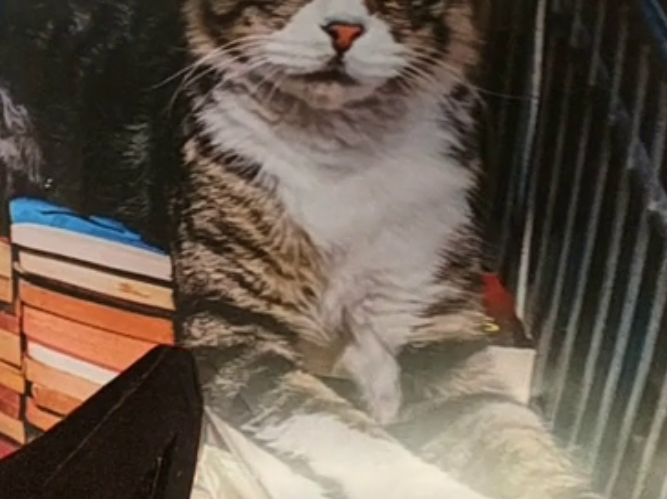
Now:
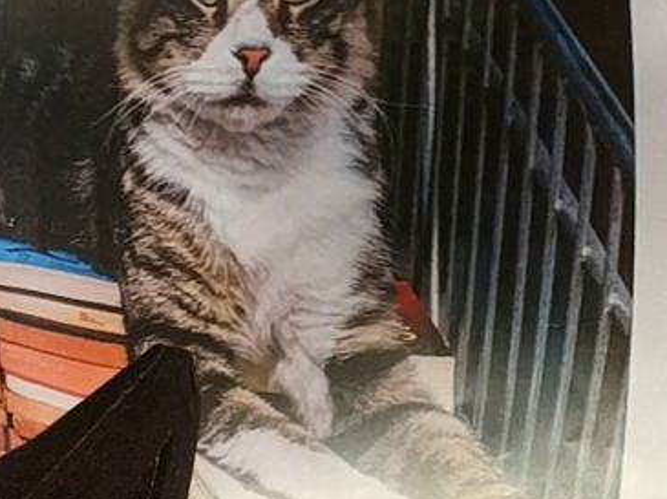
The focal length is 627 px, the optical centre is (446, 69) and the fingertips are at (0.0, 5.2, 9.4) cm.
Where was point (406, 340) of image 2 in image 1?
[487, 330]
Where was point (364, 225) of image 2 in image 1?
[454, 214]
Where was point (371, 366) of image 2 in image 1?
[447, 355]
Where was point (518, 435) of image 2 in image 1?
[588, 429]
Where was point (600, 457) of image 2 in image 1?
[665, 452]
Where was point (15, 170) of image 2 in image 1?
[57, 129]
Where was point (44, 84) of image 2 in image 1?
[98, 41]
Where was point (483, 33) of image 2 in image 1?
[592, 32]
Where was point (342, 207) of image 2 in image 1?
[432, 194]
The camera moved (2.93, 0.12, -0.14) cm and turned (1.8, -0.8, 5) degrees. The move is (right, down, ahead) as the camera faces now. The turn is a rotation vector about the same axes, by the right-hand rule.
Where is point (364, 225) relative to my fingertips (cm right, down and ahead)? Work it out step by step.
Match in image 1: (454, 214)
Lens distortion: small
Without the rotation = (454, 214) rotated by (-1.8, 0.8, -5) degrees = (476, 233)
Parallax in x = 476 - 364 = 112 px
Pixels from centre = 476 - 446 = 30 px
Depth = (focal length · move right - pixels from centre · move ahead) / parallax = (627 · 2.93 - 30 · (-0.14)) / 112 = (1837.11 - (-4.2)) / 112 = 1841.31 / 112 = 16.4 cm
Right of the camera = (x - centre x) · depth / focal length = (364 - 446) · 16.4 / 627 = -2.1 cm
Down from the camera = (y - centre y) · depth / focal length = (225 - 69) · 16.4 / 627 = 4.1 cm
Offset = (right, down, depth) - fingertips = (-2.1, 4.1, 16.4) - (0.0, 5.2, 9.4) = (-2.1, -1.1, 7.0) cm
Would closing now pinch that exact spot? no
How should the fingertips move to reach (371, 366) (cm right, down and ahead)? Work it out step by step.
Match in image 1: (447, 355)
Lens distortion: too large to triangulate
Depth ≈ 15.3 cm
Right of the camera ≈ -2.0 cm
Down from the camera ≈ 7.9 cm
Offset = (right, down, depth) - fingertips = (-2.0, 7.9, 15.3) - (0.0, 5.2, 9.4) = (-2.0, 2.7, 5.9) cm
Would closing now pinch that exact spot? no
